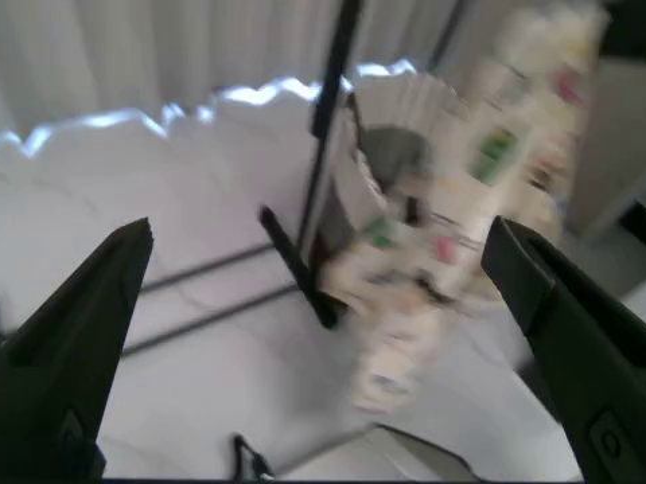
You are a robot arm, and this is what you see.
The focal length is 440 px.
What's the distance to the point at (x=290, y=281) from the camera position? Roughly is fine.
4 feet.
Can you see whether the point at (x=47, y=284) or the point at (x=154, y=117) is farther from the camera?
The point at (x=154, y=117).
Does the camera see the point at (x=197, y=166) at a greater distance than the point at (x=168, y=463)? Write 1 for yes and 0 for no.
1
Can you tell if the point at (x=35, y=101) is closer to the camera than the point at (x=385, y=34)? Write 1 for yes and 0 for no.
1
